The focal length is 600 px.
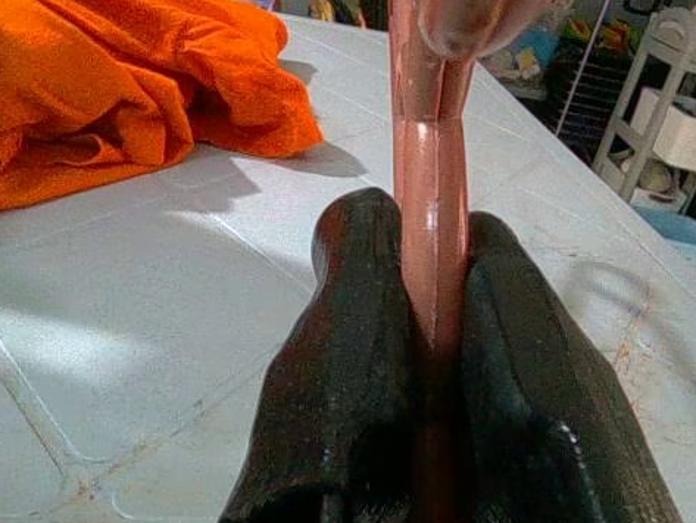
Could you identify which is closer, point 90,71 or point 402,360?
point 402,360

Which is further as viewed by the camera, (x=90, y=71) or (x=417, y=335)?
(x=90, y=71)

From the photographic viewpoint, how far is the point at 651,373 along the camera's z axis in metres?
0.247

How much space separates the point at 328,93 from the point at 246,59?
16.8cm

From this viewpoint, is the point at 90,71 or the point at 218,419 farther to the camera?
the point at 90,71

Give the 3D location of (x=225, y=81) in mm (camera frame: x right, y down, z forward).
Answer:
(-65, -96, 318)

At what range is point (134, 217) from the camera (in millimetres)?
268

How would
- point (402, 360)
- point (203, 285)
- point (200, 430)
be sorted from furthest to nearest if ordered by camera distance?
point (203, 285) → point (200, 430) → point (402, 360)

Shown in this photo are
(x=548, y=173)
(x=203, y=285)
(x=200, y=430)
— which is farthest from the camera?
(x=548, y=173)

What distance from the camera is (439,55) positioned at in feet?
0.233

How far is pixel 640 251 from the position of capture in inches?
13.51

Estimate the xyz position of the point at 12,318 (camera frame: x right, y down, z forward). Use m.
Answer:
(-0.111, 0.019, 0.204)

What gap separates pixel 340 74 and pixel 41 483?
448 mm

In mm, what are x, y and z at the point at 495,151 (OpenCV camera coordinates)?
(111, -83, 444)

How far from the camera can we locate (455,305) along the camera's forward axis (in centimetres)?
7.4

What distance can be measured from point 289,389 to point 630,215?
1.250ft

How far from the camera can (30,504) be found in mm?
152

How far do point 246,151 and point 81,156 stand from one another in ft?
0.294

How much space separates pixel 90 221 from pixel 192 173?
69 mm

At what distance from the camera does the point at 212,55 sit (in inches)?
12.40

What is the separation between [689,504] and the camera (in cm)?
19.2

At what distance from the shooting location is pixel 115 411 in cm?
18.0

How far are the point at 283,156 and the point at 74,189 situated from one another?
0.118 metres
